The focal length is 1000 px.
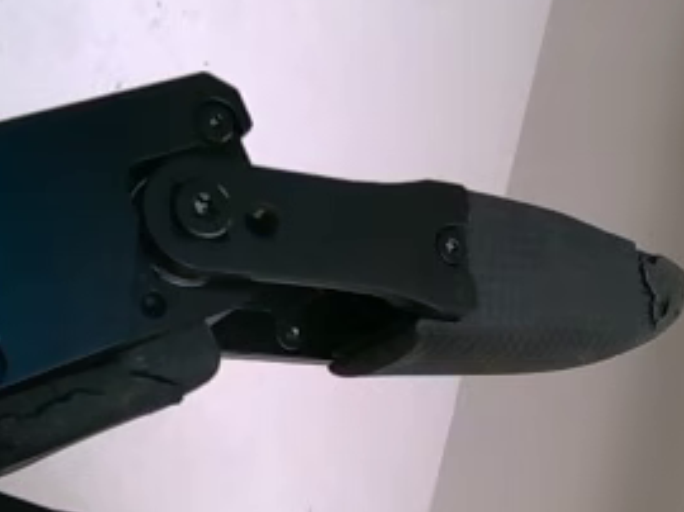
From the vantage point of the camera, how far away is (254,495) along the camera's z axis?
0.431 meters

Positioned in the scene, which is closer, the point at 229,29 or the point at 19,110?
the point at 19,110

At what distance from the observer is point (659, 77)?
1125mm

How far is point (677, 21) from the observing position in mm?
1154

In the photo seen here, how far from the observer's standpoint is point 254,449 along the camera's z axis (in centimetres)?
42.9

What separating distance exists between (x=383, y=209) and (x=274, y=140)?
1.068ft

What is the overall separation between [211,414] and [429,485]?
1.043 feet

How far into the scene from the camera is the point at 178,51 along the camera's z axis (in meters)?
0.350

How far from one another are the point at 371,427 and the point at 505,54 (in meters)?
0.342

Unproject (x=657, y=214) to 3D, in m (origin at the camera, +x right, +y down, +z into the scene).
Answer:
(0.320, -0.041, 1.049)

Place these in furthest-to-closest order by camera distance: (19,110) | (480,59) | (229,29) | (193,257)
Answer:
1. (480,59)
2. (229,29)
3. (19,110)
4. (193,257)

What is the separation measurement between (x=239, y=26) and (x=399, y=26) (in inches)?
7.18

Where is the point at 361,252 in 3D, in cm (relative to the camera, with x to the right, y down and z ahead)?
(0.2, 0.0, 9.9)

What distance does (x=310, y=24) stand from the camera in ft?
1.473

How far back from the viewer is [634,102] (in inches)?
43.90

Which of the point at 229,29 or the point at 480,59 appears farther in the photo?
the point at 480,59

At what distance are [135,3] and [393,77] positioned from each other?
246 mm

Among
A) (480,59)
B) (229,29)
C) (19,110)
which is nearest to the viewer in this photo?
(19,110)

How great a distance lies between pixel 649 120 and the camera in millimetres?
1103

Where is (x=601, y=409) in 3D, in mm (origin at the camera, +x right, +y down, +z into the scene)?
(245, 146, 952)

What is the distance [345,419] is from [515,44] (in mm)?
389

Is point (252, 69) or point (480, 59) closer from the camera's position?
point (252, 69)

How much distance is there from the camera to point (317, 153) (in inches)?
18.37
